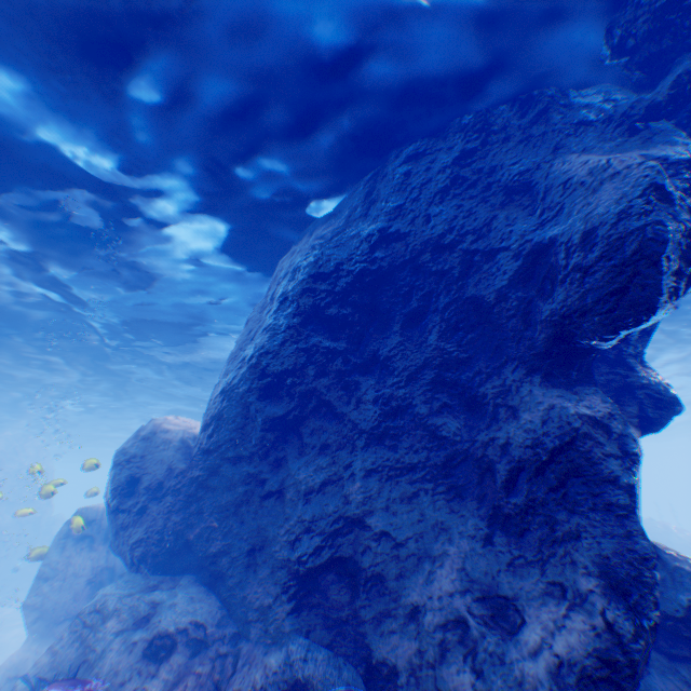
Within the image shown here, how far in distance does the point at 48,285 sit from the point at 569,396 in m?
14.2

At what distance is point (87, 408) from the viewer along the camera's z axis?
24719 mm

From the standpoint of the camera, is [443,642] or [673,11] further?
[673,11]

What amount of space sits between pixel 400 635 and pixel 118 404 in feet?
83.3

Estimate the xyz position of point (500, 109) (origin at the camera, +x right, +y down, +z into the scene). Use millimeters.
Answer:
(2841, -4326, 6336)

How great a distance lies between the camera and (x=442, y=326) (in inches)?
251

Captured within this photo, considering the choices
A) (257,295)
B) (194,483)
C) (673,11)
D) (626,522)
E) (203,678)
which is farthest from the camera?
(257,295)

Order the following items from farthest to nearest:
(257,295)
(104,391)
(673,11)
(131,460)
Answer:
(104,391) → (257,295) → (131,460) → (673,11)

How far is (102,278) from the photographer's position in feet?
35.0

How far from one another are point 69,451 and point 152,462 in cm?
4680

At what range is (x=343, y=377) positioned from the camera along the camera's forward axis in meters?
6.92

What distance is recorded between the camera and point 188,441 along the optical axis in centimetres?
905

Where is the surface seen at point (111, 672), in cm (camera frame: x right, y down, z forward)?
(-395, 552, 584)

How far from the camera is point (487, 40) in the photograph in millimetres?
5418

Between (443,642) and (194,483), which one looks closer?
(443,642)

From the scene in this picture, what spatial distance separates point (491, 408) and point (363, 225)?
4292mm

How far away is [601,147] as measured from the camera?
18.0 feet

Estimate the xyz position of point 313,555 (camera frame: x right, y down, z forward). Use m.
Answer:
(-0.52, 3.42, 5.63)

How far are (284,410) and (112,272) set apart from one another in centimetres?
753

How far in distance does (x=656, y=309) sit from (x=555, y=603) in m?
3.68

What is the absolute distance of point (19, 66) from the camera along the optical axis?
217 inches

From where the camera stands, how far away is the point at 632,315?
4320 mm

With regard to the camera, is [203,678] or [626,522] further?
[203,678]
